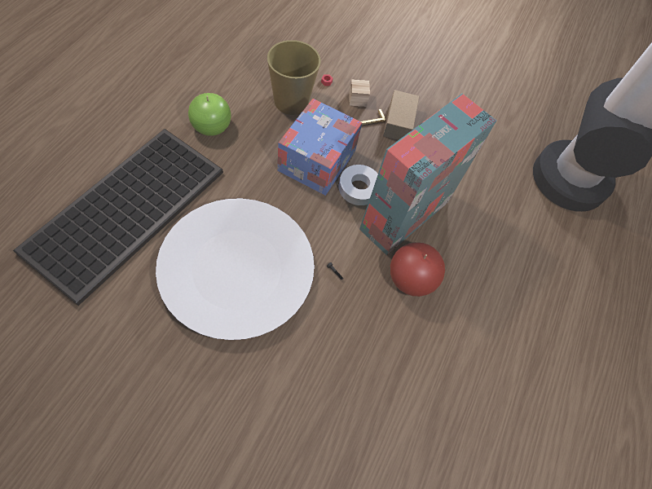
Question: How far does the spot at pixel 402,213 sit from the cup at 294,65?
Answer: 38.0 centimeters

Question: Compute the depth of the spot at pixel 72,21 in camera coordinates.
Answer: 95.9 centimeters

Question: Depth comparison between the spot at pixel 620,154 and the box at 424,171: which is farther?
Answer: the spot at pixel 620,154

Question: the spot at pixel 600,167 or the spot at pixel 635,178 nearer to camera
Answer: the spot at pixel 600,167

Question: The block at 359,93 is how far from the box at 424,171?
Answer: 34.8 centimeters

